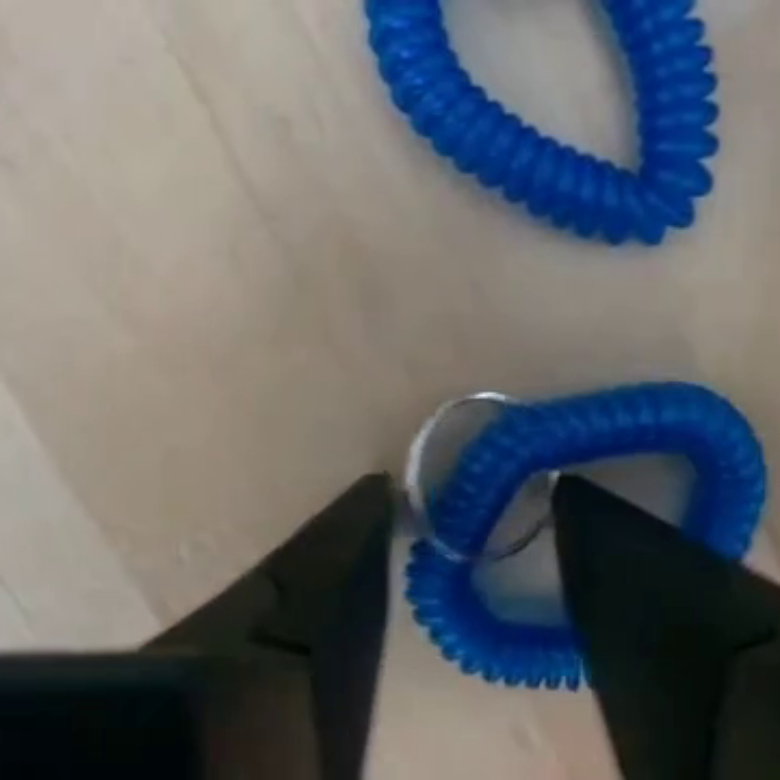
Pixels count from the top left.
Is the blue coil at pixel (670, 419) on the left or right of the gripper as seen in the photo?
right
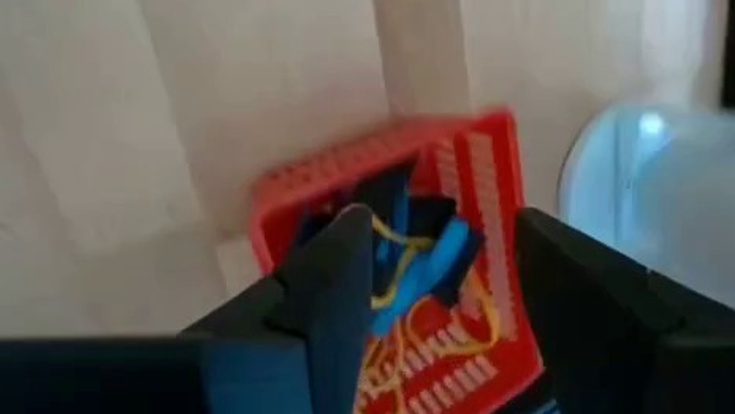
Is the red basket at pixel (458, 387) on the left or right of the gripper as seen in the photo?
right
